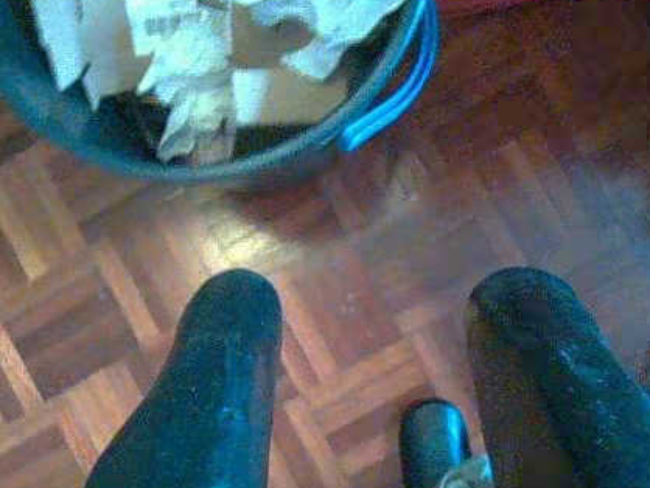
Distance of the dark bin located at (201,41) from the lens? 16.9 in.
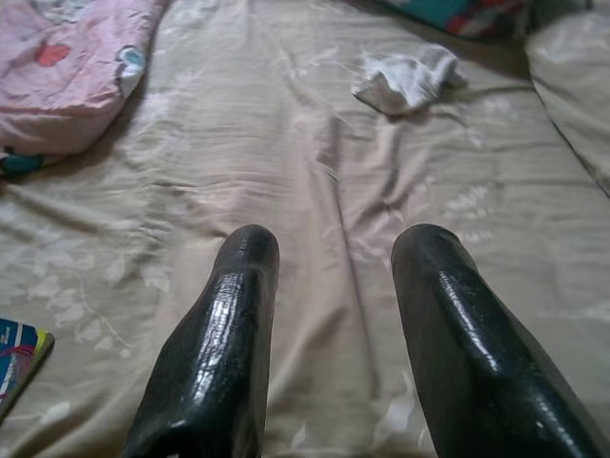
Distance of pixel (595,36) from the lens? 20.5 in.
